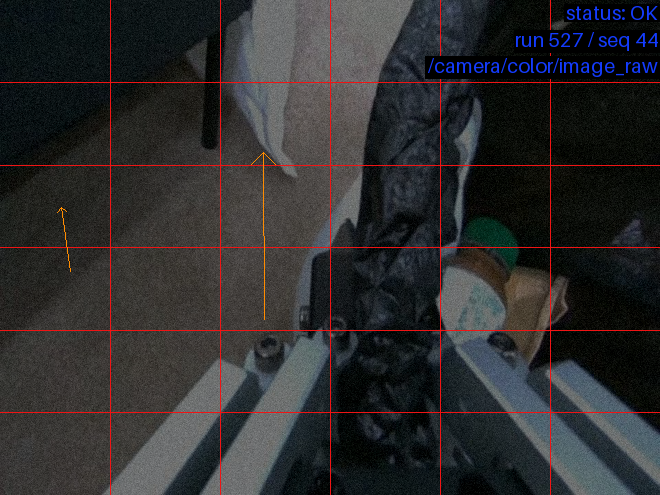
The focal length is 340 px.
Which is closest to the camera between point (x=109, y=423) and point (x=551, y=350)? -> Point (x=551, y=350)
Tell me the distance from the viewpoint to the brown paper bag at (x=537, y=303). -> 255 mm
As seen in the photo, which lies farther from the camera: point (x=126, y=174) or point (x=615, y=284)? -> Point (x=126, y=174)
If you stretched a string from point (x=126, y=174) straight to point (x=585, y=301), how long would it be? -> 555 mm
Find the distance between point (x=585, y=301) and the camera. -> 243 mm
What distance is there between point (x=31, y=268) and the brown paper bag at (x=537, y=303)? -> 537 mm
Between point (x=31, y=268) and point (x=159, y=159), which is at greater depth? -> Point (x=159, y=159)
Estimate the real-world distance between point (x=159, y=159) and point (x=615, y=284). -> 557 mm
